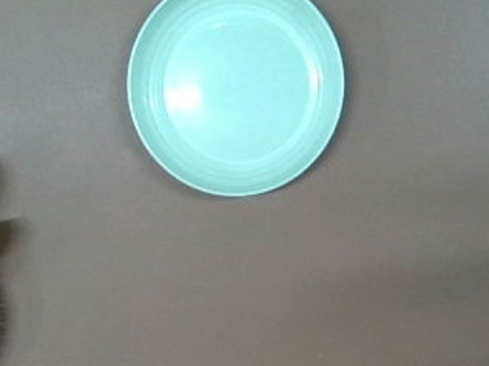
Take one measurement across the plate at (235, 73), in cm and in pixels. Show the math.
Actual size: about 19.8 cm
Opposite edges: (127, 83), (343, 83)
Size in the image = 343 - 127 = 216 px
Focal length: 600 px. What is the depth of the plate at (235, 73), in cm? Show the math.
Depth = focal length * actual size / size in the image = 600 * 19.8 / 216 = 55.0 cm
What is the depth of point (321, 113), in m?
0.557
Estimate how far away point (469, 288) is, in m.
0.606
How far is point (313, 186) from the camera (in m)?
0.588
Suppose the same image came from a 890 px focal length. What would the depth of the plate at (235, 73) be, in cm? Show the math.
Depth = focal length * actual size / size in the image = 890 * 19.8 / 216 = 81.6 cm
